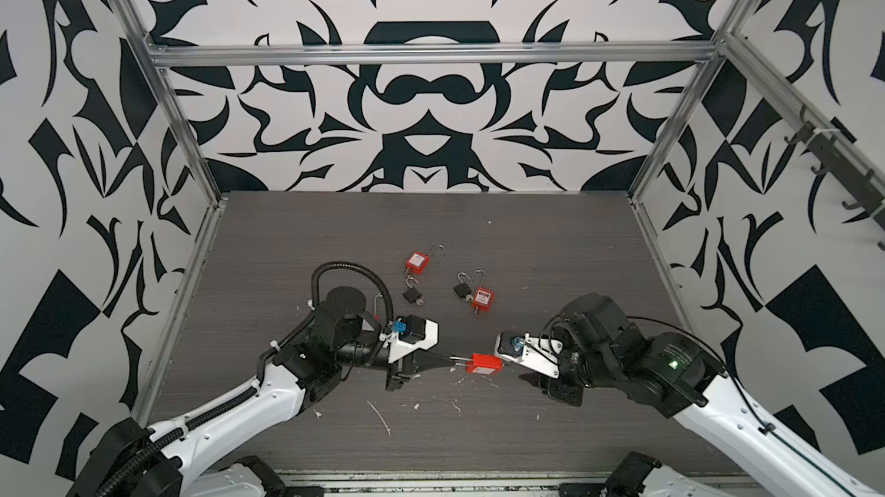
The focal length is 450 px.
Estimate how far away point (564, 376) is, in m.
0.62
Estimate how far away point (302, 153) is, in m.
1.18
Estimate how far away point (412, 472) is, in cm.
80.2
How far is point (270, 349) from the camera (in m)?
0.64
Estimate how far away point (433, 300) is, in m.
1.03
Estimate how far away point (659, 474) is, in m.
0.65
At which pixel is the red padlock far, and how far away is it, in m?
(417, 261), 1.081 m
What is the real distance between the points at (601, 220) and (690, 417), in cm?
80.3
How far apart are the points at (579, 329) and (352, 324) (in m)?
0.30
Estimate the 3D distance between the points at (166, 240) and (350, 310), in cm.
63.3
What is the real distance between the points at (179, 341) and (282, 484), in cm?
44.3
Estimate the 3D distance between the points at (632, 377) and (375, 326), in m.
0.32
